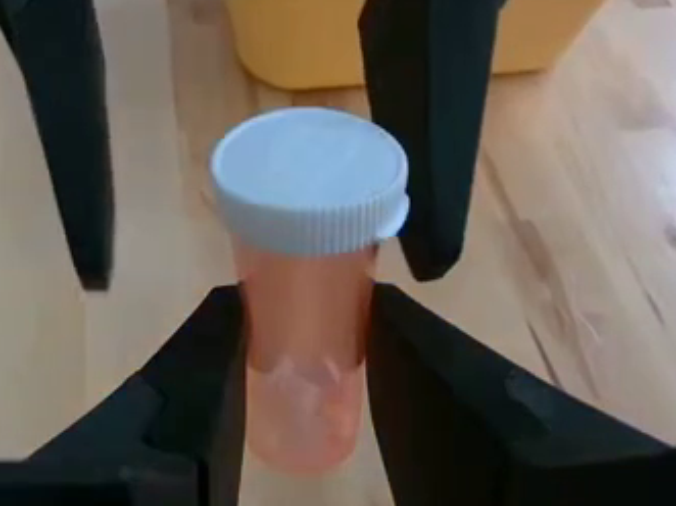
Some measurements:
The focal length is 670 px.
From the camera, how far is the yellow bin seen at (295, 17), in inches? Approximately 11.4 inches.
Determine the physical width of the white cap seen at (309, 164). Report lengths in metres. 0.023 metres
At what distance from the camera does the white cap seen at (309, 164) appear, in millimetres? 85 millimetres from the camera.
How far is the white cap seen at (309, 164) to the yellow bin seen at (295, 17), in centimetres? Approximately 21.9 centimetres.
